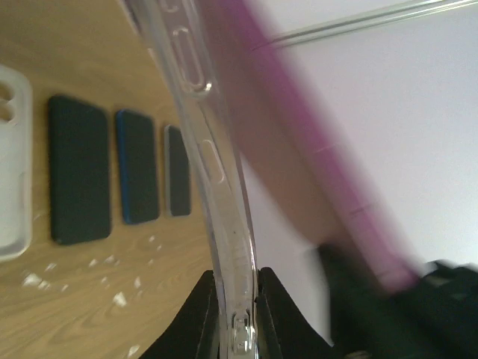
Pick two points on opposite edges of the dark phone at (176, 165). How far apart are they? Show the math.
Real span ≈ 14.2 cm
Opposite edges: (176, 128), (178, 215)
Span in the image = sqrt((178 - 176)^2 + (215 - 128)^2) = 87 px
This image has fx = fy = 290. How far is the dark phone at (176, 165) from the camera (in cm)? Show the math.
Depth = focal length * real span / span in the image = 290 * 14.2 / 87 = 47.3 cm
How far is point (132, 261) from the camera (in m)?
0.368
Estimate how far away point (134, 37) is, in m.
0.408
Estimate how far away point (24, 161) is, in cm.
24.5
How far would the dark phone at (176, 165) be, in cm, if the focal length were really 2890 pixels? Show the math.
Depth = focal length * real span / span in the image = 2890 * 14.2 / 87 = 471.7 cm
